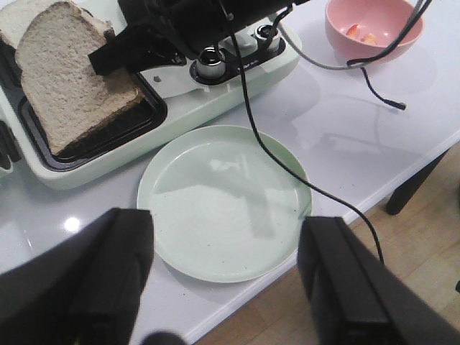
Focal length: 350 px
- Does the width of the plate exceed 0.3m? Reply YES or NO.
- NO
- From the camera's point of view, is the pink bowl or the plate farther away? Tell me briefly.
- The pink bowl is the farther one.
